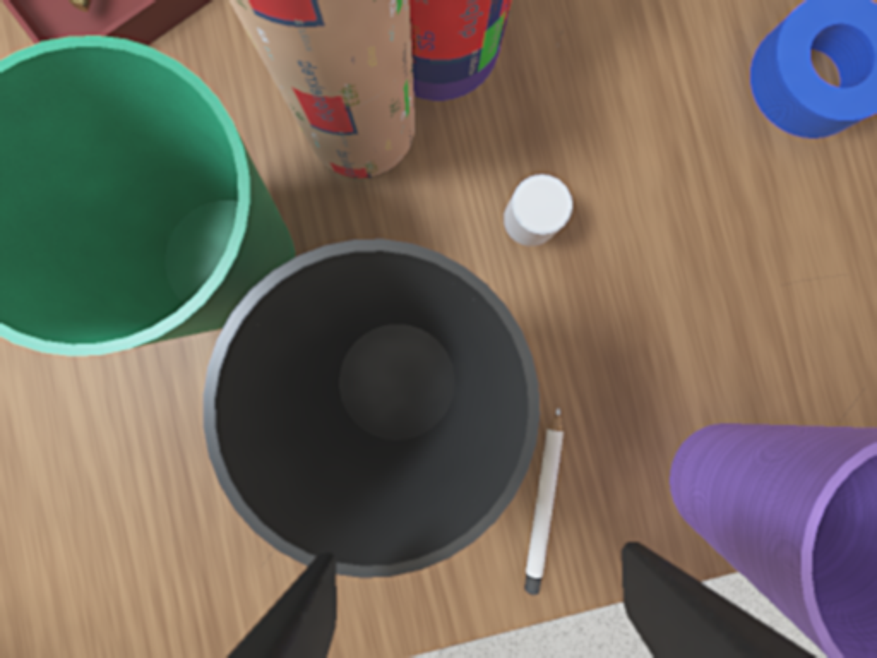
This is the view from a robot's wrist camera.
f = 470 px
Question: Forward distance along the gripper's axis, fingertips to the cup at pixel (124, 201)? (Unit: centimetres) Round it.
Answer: 9 cm or so.

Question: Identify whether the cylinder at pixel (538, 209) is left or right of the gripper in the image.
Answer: For the cylinder at pixel (538, 209), it's right.

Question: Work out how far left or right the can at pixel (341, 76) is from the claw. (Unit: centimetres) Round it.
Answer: Something like 4 cm left.

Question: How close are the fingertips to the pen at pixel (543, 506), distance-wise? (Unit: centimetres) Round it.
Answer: It's 12 cm.

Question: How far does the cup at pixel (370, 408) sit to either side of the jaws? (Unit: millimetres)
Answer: 39 mm left to line up with the cup at pixel (370, 408).

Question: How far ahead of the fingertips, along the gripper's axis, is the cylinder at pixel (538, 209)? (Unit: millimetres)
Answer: Close to 101 mm.

